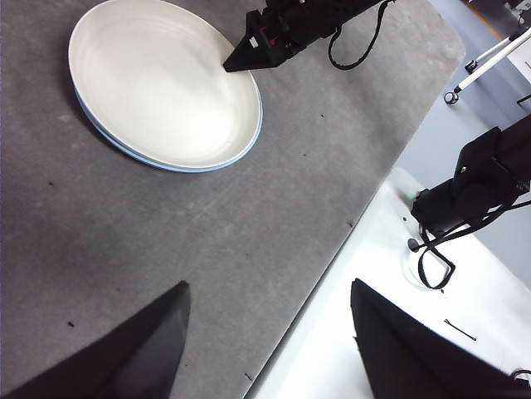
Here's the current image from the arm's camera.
[request] what's the in-plane offset to the white plate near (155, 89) from the tool tip's line
Measure in cm. Format: JSON Count right and down as positive.
[reply] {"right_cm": -12.9, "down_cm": -3.9}
[request] Report the depth value at the white plate. Measure in cm. Format: JSON
[reply] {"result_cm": 41.6}
